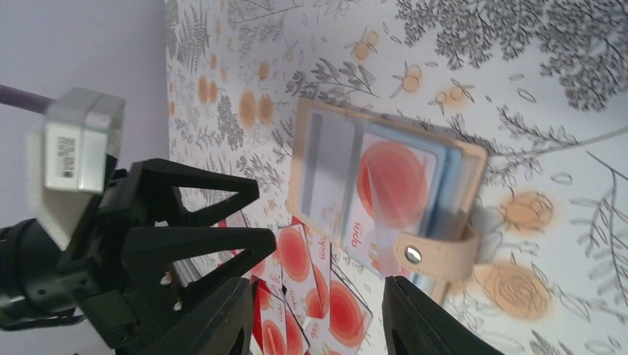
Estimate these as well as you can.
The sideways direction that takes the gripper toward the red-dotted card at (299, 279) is left.
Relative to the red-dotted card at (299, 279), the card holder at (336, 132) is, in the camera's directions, 3 cm right, 13 cm up and 7 cm back.
